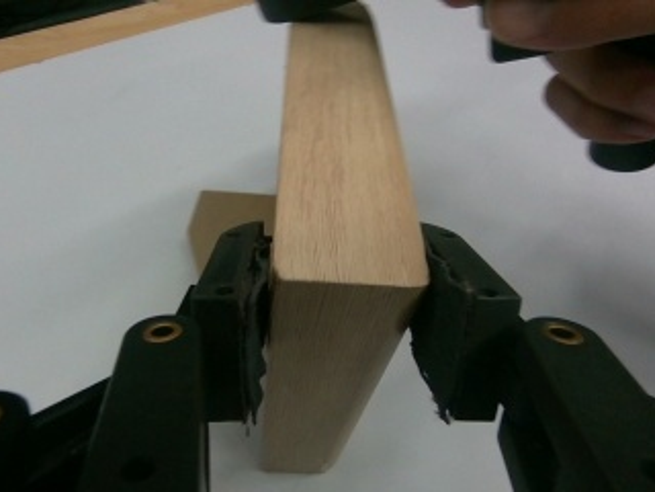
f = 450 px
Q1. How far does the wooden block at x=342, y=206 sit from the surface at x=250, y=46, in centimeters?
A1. 33.9 cm

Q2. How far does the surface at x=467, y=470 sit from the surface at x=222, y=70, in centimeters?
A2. 31.0 cm

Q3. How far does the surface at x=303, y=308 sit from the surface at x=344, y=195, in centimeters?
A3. 2.3 cm

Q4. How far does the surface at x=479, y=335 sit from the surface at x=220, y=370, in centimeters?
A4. 4.2 cm

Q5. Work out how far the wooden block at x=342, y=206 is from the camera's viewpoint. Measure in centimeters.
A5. 8.2 cm

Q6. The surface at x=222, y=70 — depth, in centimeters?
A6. 34.1 cm

